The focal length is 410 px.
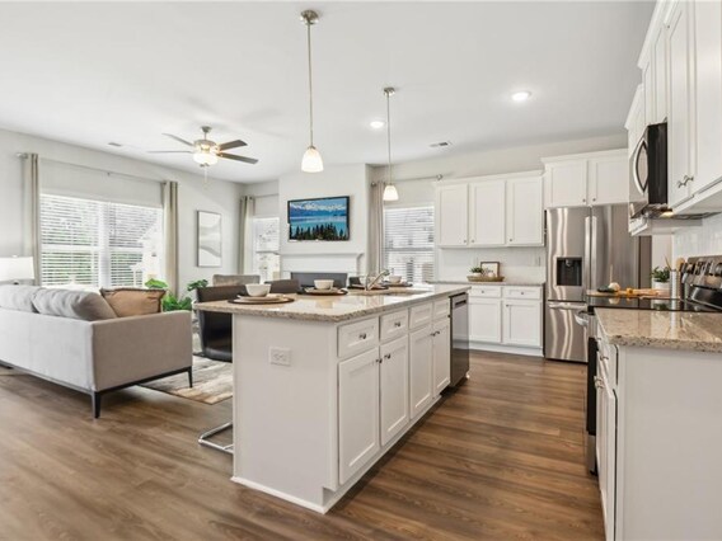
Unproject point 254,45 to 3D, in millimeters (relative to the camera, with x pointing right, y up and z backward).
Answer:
(-794, 1689, -3049)

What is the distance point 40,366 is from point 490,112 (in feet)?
16.5

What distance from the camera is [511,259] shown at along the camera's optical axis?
573 centimetres

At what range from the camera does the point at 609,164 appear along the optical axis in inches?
183

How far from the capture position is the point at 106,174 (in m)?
6.08

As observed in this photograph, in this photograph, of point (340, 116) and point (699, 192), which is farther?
point (340, 116)

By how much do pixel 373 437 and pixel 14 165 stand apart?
5.73 meters

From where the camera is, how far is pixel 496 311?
523 centimetres

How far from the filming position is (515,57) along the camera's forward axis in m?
3.20

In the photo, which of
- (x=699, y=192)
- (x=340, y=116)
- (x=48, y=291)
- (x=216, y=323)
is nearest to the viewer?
(x=699, y=192)

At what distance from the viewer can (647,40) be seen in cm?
221

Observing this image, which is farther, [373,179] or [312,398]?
[373,179]

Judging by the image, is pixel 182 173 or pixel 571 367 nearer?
pixel 571 367

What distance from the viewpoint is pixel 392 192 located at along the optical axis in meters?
4.37

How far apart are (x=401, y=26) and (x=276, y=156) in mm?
3821

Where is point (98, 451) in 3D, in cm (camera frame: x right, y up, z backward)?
(-163, -112, -253)

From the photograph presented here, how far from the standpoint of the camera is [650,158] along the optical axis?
2055mm

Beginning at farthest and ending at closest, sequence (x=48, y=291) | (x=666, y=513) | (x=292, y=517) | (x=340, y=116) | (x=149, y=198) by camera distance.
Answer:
1. (x=149, y=198)
2. (x=340, y=116)
3. (x=48, y=291)
4. (x=292, y=517)
5. (x=666, y=513)

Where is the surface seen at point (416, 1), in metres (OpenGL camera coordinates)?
(0.35, 1.69, -2.55)

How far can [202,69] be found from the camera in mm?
3423

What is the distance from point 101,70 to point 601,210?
5.18 metres

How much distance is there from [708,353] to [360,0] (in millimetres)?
2566

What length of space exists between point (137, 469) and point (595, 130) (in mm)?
5639
